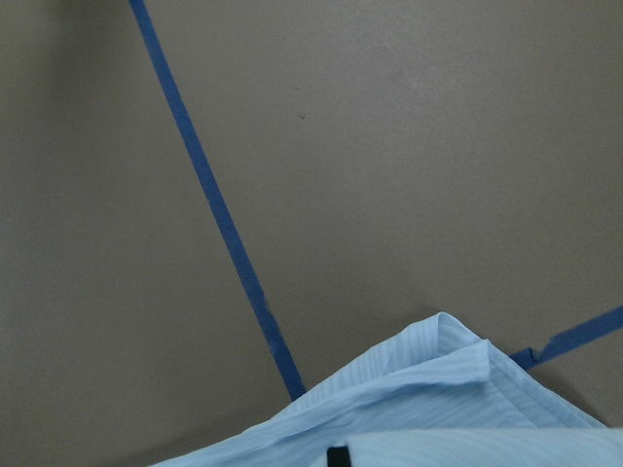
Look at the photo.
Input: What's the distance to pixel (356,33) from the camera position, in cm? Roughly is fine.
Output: around 29 cm
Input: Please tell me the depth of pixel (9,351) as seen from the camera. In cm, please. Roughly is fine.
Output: around 29 cm
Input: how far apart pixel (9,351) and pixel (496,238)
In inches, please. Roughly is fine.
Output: around 12 in
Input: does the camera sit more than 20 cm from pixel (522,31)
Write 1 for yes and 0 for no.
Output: 1
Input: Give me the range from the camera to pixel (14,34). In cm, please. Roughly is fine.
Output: around 35 cm
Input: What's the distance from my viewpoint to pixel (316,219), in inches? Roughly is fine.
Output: around 11 in
